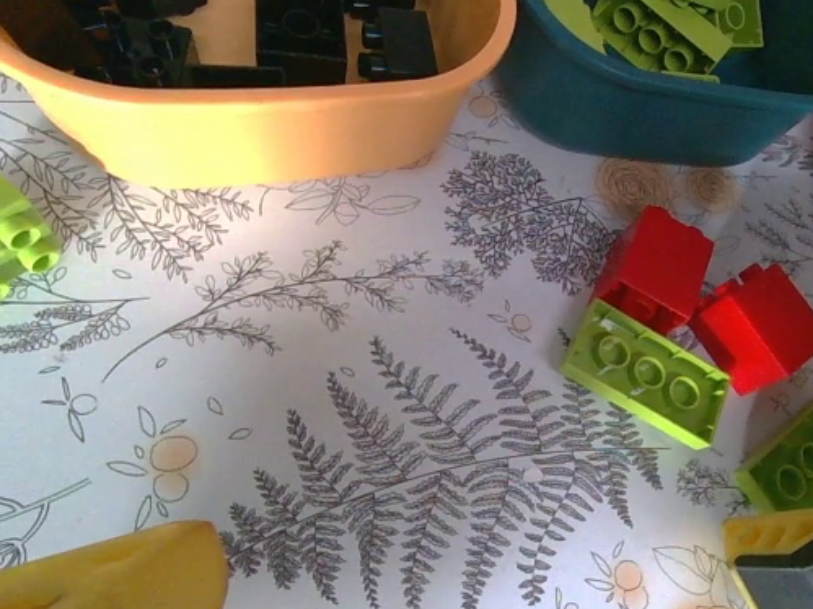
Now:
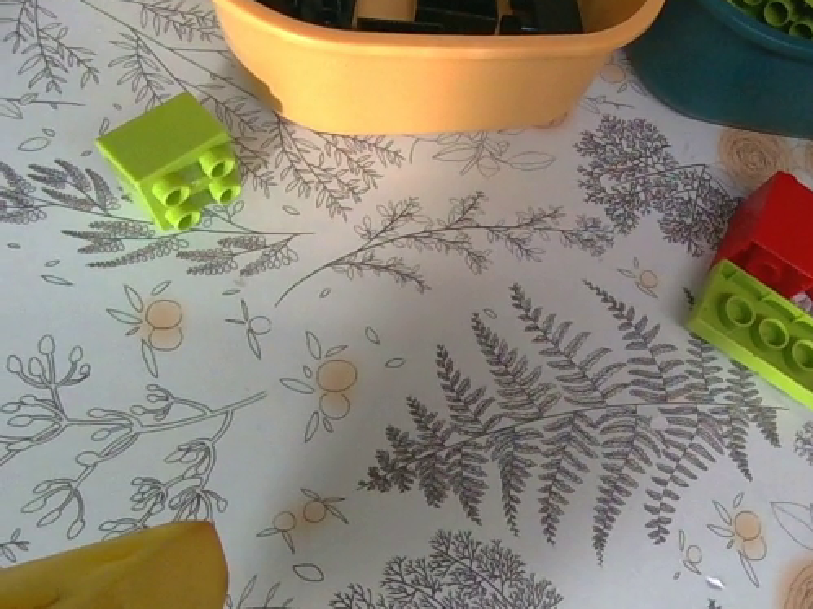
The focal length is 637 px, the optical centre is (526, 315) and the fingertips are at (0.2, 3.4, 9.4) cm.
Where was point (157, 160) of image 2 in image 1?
out of view
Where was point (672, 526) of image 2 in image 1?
[547, 584]
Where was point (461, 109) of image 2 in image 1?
[312, 158]
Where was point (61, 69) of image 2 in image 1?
out of view
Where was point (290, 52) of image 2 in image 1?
[104, 116]
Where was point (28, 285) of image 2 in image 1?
out of view
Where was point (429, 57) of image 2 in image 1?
[266, 112]
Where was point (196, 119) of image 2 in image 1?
out of view
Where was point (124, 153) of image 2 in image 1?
out of view
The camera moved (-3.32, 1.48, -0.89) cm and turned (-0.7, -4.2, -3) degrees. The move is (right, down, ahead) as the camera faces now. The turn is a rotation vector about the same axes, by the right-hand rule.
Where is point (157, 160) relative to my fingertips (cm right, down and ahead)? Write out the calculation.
Same point in image 1: out of view, so can't triangulate
Depth by eye ≈ 18.7 cm
Right of the camera ≈ -11.0 cm
Down from the camera ≈ -4.6 cm
Offset = (right, down, depth) − fingertips = (-11.0, -4.6, 18.7) − (0.2, 3.4, 9.4) = (-11.2, -8.0, 9.3) cm
If I closed now, would that point be between the fingertips? no
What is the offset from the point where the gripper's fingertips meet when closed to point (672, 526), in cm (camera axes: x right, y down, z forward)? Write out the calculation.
Same point in image 1: (547, 584)
Lens distortion: small
With the camera's turn undone = (547, 584) rotated by (0.7, 4.2, 3) degrees = (580, 578)
Disparity in x = 580 − 672 = -92 px
Pixels from centre = 580 − 526 = 54 px
Depth = (focal length × move right − pixels from centre × move ahead) ÷ disparity = (637 × (-3.32) − 54 × (-0.89)) ÷ (-92) = (-2114.84 − (-48.06)) ÷ (-92) = -2066.78 ÷ (-92) = 22.5 cm
Right of the camera = (x − centre x) × depth ÷ focal length = (672 − 526) × 22.5 ÷ 637 = 5.2 cm
Down from the camera = (y − centre y) × depth ÷ focal length = (526 − 315) × 22.5 ÷ 637 = 7.5 cm
Offset = (right, down, depth) − fingertips = (5.2, 7.5, 22.5) − (0.2, 3.4, 9.4) = (5.0, 4.1, 13.1) cm
If I closed now, would that point be between the fingertips? no
